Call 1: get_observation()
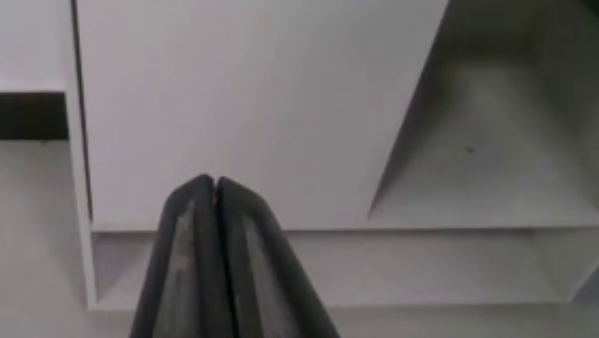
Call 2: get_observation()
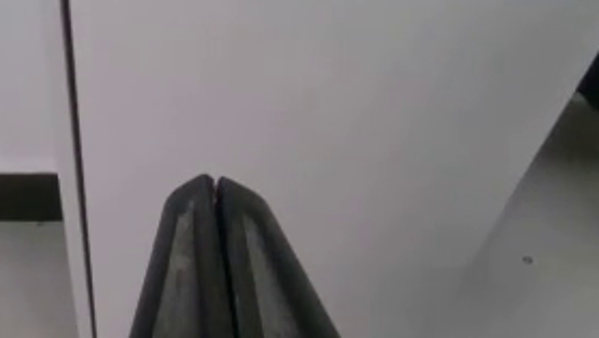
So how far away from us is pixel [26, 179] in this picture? 20.7 inches.
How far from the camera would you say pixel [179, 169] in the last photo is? 12.9 inches.
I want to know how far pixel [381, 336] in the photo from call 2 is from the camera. 17.8 inches.
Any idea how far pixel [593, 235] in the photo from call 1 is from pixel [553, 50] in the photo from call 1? 6.4 inches.
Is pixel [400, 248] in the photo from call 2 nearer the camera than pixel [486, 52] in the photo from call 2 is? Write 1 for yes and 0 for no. 0
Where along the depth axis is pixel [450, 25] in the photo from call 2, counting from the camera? 11.7 inches.
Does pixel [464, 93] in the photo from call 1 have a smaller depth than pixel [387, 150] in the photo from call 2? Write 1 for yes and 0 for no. 0
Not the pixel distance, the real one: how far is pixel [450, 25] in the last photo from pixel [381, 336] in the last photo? 8.9 inches.
